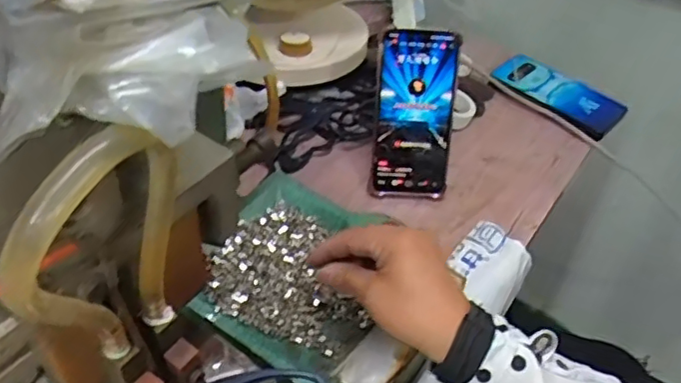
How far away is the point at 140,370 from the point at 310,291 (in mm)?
245

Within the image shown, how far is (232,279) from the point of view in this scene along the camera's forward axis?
0.471 meters

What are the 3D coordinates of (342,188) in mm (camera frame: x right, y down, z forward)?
(3, -3, 658)

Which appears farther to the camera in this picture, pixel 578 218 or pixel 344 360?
pixel 578 218

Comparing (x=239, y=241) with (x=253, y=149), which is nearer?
(x=253, y=149)

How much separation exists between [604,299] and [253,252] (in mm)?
952

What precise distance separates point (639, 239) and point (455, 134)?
0.545m

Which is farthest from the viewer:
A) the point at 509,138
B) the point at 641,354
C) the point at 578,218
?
the point at 641,354

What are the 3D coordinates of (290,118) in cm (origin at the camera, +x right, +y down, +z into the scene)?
(-5.9, -8.6, 72.6)

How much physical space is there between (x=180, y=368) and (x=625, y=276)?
108.9 centimetres

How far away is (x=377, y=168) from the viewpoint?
626 mm

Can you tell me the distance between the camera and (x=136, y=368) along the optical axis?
229 mm

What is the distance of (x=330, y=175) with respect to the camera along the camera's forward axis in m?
0.663

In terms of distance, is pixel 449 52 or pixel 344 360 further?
pixel 449 52

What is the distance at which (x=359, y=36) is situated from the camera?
0.770 metres

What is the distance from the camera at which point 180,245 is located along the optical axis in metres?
0.242

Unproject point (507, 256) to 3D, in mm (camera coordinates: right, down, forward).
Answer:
(161, 62, 591)

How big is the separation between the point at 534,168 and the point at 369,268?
13.64 inches

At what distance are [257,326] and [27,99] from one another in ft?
1.067

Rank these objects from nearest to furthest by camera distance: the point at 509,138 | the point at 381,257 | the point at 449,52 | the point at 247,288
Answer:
the point at 381,257, the point at 247,288, the point at 449,52, the point at 509,138

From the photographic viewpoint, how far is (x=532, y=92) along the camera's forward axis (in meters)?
0.775

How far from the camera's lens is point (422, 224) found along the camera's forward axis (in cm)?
62.4

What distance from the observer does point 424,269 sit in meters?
0.393
